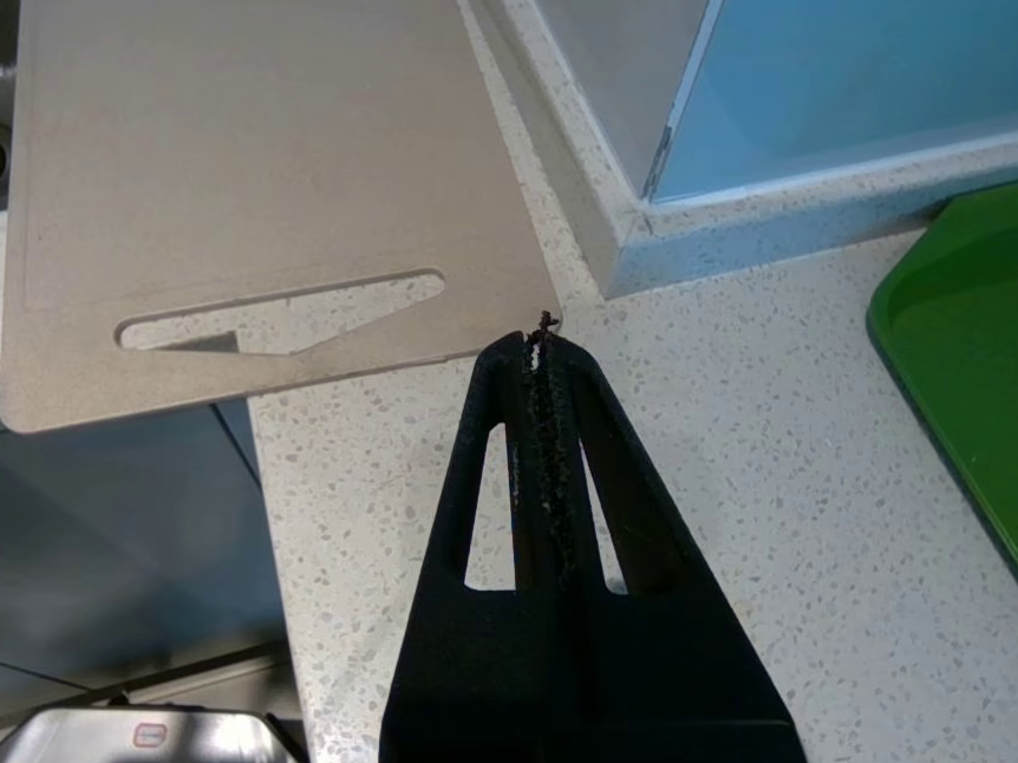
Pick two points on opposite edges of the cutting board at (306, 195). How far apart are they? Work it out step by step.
True span ≈ 25.6 cm
Edges: (12, 195), (520, 195)
Span in the image = 520 - 12 = 508 px
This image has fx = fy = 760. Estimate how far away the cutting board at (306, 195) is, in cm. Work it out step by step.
Depth = focal length · true span / span in the image = 760 · 25.6 / 508 = 38.3 cm
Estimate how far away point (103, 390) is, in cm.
33.3
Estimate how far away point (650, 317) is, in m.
0.36
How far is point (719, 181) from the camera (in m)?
0.33
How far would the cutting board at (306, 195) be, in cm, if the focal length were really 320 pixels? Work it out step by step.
Depth = focal length · true span / span in the image = 320 · 25.6 / 508 = 16.1 cm
